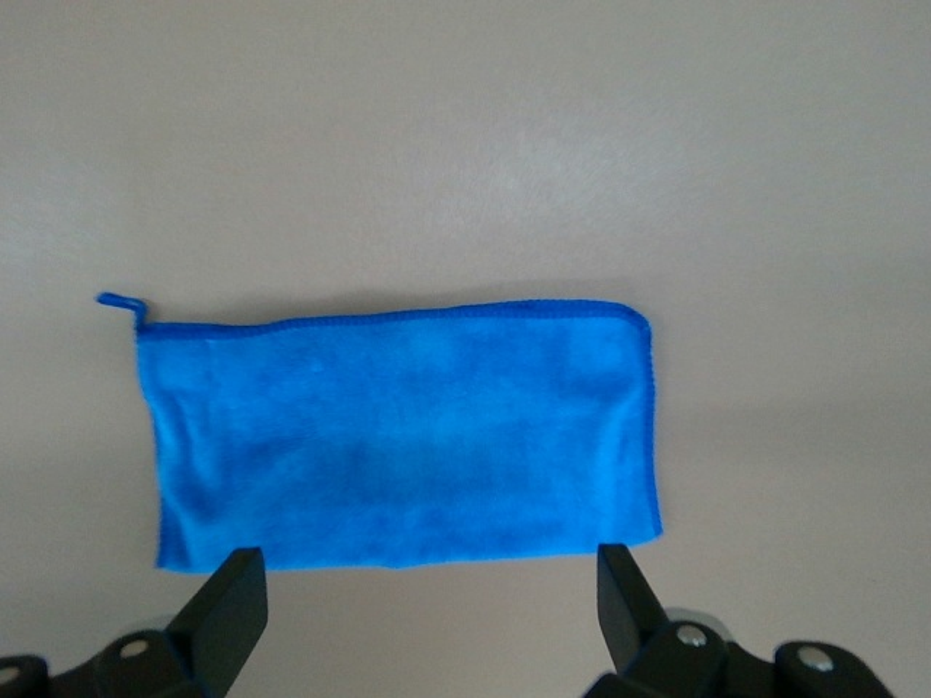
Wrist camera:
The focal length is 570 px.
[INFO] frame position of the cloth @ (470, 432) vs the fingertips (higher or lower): Higher
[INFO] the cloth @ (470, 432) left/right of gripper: Right
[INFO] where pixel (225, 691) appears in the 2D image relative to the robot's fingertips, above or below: Below
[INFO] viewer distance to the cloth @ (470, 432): 12.6 inches
